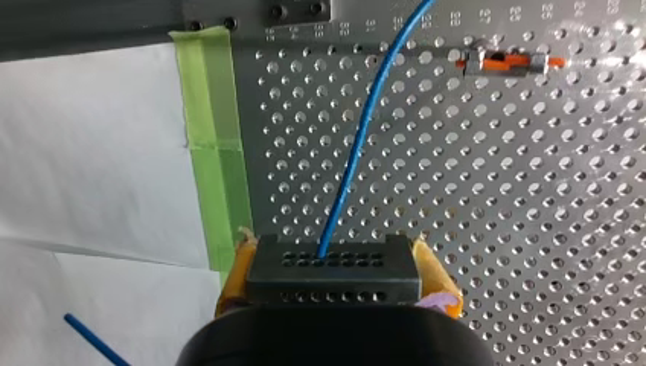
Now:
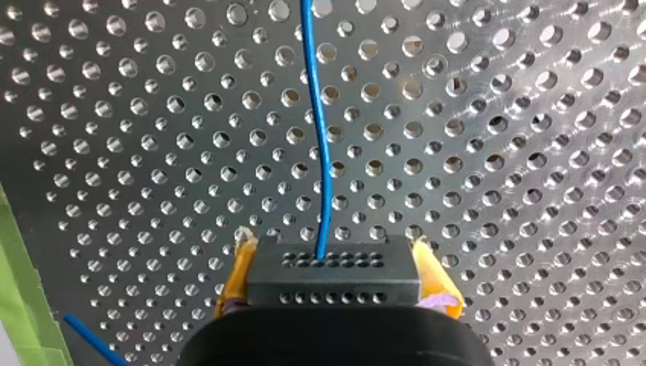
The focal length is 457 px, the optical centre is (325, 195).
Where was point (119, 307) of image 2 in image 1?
out of view
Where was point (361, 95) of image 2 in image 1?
[493, 326]
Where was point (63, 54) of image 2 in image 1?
hidden
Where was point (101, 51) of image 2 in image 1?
hidden
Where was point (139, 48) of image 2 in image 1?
hidden
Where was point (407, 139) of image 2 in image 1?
[520, 353]
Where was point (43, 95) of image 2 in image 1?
hidden
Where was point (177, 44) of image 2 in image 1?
hidden
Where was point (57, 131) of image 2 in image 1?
hidden
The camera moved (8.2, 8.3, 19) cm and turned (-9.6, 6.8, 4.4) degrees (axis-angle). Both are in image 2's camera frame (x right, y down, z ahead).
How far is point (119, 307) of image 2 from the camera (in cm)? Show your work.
Same point in image 1: out of view, so can't triangulate
Depth ≈ 30.7 cm
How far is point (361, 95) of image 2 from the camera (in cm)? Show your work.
Same point in image 1: (493, 326)
Lens distortion: small
With the camera's turn undone = (493, 326) rotated by (9.6, -6.8, -4.4) degrees = (436, 233)
Disparity in y = 233 − 95 = 138 px
Pixels from centre = 233 − 195 = 38 px
Depth = (focal length × move down − pixels from centre × move ahead) ÷ disparity = (457 × 8.3 − 38 × 19) ÷ 138 = (3793.1 − 722) ÷ 138 = 3071.1 ÷ 138 = 22.3 cm
